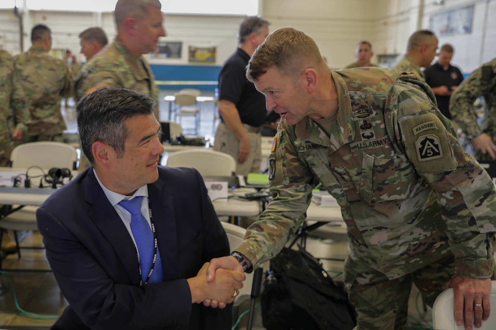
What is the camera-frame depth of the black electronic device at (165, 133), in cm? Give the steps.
Edges: (165, 121), (165, 141)
True span across the line of sight ~ 20.0 cm
Span in the image = 141 - 121 = 20 px
Focal length ~ 400 px
Distance = focal length * true span / span in the image = 400 * 20.0 / 20 = 400.0 cm
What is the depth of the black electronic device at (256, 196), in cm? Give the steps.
Edges: (238, 196), (269, 196)
True span across the line of sight ~ 18.5 cm
Span in the image = 269 - 238 = 31 px
Distance = focal length * true span / span in the image = 400 * 18.5 / 31 = 238.7 cm
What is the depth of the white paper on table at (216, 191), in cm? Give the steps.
Edges: (204, 183), (227, 183)
True span across the line of sight ~ 13.9 cm
Span in the image = 227 - 204 = 23 px
Distance = focal length * true span / span in the image = 400 * 13.9 / 23 = 241.7 cm
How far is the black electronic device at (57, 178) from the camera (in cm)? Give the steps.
Edges: (43, 177), (72, 177)
True span across the line of sight ~ 17.8 cm
Span in the image = 72 - 43 = 29 px
Distance = focal length * true span / span in the image = 400 * 17.8 / 29 = 245.5 cm
